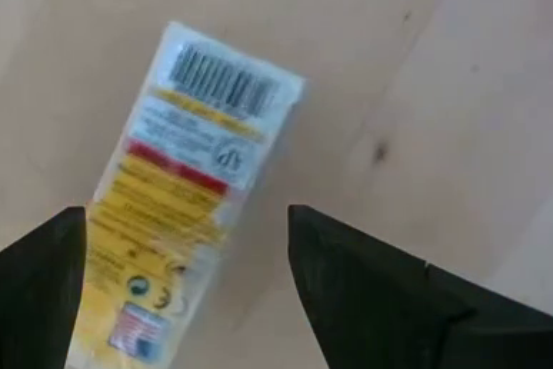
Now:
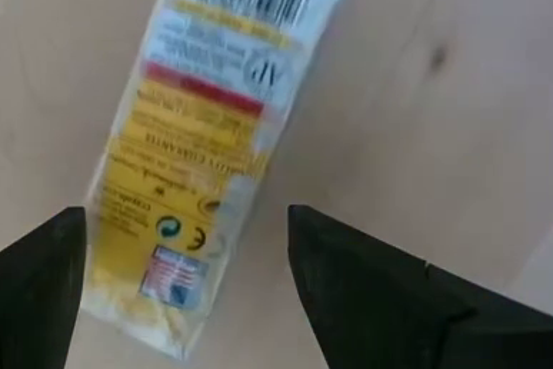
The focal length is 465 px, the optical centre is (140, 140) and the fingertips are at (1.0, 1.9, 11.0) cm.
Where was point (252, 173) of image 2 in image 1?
[214, 244]
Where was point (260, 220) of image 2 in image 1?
[220, 287]
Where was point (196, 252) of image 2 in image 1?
[161, 310]
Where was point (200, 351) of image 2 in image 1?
out of view
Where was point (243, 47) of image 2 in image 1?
[213, 135]
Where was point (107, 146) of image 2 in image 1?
[89, 211]
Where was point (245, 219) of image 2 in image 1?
[207, 284]
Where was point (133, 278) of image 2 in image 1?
[103, 329]
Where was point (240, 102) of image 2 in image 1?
[208, 181]
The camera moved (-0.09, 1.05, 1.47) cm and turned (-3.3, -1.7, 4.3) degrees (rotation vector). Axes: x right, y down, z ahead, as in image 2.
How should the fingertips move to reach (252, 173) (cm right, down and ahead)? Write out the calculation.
Match in image 1: (214, 244)
Lens distortion: small
Without the rotation = (214, 244) rotated by (3.3, 1.7, -4.3) degrees = (234, 210)
Shift in y = 210 - 173 = 37 px
Pixels from centre = 210 - 140 = 70 px
Depth = (focal length × move down - pixels from centre × move ahead) / shift = (465 × 1.05 - 70 × 1.47) / 37 = (488.25 - 102.9) / 37 = 385.35 / 37 = 10.4 cm
Right of the camera = (x - centre x) × depth / focal length = (252 - 140) × 10.4 / 465 = 2.5 cm
Down from the camera = (y - centre y) × depth / focal length = (173 - 140) × 10.4 / 465 = 0.7 cm
Offset = (right, down, depth) - fingertips = (2.5, 0.7, 10.4) - (1.0, 1.9, 11.0) = (1.5, -1.2, -0.6) cm
Between the fingers? maybe
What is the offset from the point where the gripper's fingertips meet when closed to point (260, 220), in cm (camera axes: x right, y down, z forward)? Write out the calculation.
Match in image 1: (220, 287)
Lens distortion: small
Without the rotation = (220, 287) rotated by (3.3, 1.7, -4.3) degrees = (243, 252)
Shift in y = 252 - 220 = 32 px
Pixels from centre = 252 - 140 = 112 px
Depth = (focal length × move down - pixels from centre × move ahead) / shift = (465 × 1.05 - 112 × 1.47) / 32 = (488.25 - 164.64) / 32 = 323.61 / 32 = 10.1 cm
Right of the camera = (x - centre x) × depth / focal length = (260 - 140) × 10.1 / 465 = 2.6 cm
Down from the camera = (y - centre y) × depth / focal length = (220 - 140) × 10.1 / 465 = 1.7 cm
Offset = (right, down, depth) - fingertips = (2.6, 1.7, 10.1) - (1.0, 1.9, 11.0) = (1.6, -0.2, -0.9) cm
Between the fingers? yes
